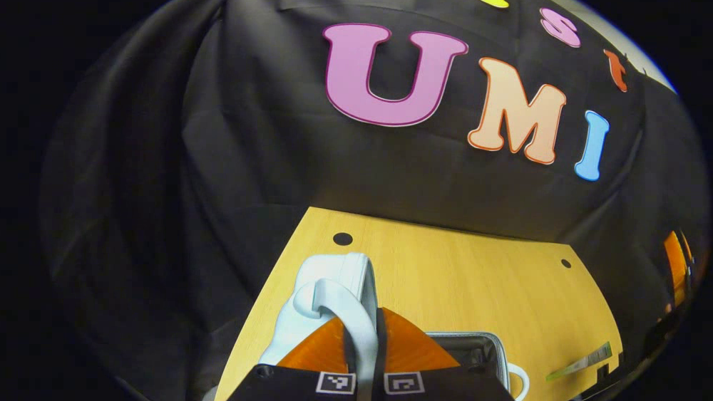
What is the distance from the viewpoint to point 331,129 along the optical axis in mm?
545

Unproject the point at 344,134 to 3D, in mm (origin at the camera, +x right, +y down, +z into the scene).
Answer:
(-31, -188, 548)

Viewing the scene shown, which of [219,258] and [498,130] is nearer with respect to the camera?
[498,130]

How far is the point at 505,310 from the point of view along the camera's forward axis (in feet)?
1.311

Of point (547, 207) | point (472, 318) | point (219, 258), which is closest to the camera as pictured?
point (472, 318)

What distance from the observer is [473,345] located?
287mm

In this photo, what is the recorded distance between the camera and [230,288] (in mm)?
766

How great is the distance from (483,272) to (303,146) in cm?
62.1

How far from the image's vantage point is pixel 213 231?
0.694m

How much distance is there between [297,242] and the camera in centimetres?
58.1

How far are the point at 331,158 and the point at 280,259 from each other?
322 mm

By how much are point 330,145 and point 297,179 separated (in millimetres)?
157

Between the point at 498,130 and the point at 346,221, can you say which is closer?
the point at 498,130

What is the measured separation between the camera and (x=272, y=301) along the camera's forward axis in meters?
0.402

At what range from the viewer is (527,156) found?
511 millimetres

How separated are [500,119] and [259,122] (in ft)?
2.052

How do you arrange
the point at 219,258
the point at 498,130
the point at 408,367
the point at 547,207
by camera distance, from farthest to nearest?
the point at 219,258
the point at 547,207
the point at 498,130
the point at 408,367

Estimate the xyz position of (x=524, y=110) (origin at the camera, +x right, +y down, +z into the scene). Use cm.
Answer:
(43.8, -28.6, 44.2)

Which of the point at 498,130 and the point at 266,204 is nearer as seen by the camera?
the point at 498,130

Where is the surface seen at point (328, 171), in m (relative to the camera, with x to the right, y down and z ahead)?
(-0.078, -0.092, 0.621)

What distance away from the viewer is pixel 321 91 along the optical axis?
1.600ft

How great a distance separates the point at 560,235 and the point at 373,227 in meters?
0.783

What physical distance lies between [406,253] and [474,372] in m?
0.539
